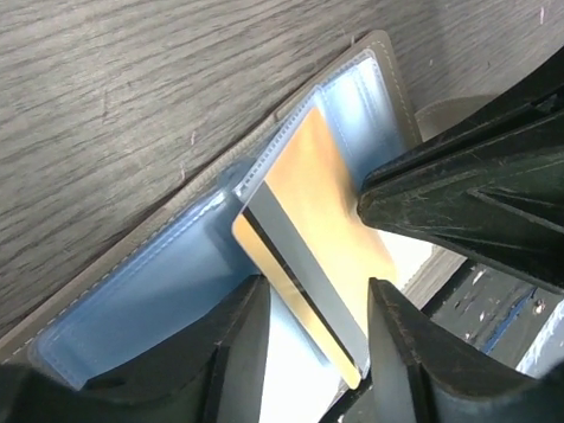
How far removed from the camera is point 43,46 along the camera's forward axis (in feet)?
0.368

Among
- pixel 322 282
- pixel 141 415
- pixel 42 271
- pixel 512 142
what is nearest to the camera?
pixel 141 415

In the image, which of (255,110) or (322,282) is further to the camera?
(322,282)

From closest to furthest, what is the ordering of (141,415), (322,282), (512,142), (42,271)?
(141,415) → (42,271) → (512,142) → (322,282)

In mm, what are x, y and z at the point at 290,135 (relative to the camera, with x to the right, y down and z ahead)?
(3, -23, 155)

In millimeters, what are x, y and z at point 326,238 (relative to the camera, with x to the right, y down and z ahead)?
(15, 9, 172)

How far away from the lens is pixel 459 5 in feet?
0.703

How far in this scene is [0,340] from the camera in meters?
0.116

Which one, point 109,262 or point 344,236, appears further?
point 344,236

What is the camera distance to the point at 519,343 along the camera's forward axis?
0.325 metres

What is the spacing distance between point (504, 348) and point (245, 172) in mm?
239

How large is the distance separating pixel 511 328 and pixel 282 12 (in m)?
0.252

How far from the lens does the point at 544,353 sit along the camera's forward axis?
366mm

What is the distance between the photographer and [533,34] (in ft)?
0.875

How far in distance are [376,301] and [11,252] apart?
0.084 meters

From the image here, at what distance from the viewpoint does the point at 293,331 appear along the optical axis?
0.564 feet

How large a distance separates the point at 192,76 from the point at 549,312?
323mm

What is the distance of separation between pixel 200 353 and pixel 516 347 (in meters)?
0.294

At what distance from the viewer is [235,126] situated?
148mm

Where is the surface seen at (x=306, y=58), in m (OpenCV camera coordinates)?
(0.008, -0.048, 0.162)

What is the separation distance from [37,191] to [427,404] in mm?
93

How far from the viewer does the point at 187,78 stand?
0.136 meters

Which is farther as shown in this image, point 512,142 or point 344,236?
point 344,236
